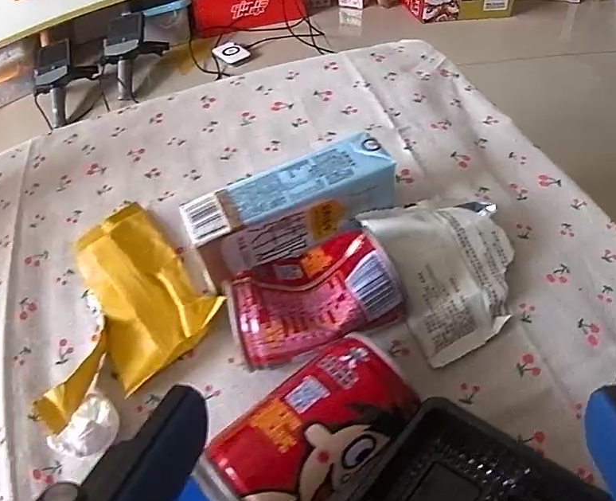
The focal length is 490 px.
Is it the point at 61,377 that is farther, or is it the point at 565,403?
the point at 61,377

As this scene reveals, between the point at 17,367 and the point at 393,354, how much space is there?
0.22 metres

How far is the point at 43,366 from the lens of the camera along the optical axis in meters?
0.26

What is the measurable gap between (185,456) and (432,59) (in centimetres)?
42.1

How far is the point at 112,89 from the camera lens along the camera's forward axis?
103.6 centimetres

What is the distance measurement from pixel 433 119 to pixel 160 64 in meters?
0.92

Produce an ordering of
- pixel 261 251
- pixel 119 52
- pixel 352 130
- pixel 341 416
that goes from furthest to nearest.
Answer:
pixel 119 52 → pixel 352 130 → pixel 261 251 → pixel 341 416

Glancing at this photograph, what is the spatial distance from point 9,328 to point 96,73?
95.5 centimetres

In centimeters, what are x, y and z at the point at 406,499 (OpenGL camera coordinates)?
(4.0, -11.0, -19.3)

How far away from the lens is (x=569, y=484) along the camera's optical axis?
6.30 inches

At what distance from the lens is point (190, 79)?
3.333 ft

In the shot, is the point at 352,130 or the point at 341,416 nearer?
the point at 341,416

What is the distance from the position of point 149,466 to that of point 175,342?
173 mm

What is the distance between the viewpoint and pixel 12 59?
3.200 ft

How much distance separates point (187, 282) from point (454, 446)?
170mm

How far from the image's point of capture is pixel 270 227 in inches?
10.02

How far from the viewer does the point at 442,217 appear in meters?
0.27

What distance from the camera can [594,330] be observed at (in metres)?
0.24

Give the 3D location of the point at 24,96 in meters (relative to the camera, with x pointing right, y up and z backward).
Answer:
(-0.750, 0.388, -1.071)

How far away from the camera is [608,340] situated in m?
0.23

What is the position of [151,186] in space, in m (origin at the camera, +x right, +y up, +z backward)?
(-0.114, 0.045, -0.339)

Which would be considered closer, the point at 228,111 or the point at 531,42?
the point at 228,111

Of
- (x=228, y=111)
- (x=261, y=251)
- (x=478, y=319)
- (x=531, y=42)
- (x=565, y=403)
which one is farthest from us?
(x=531, y=42)
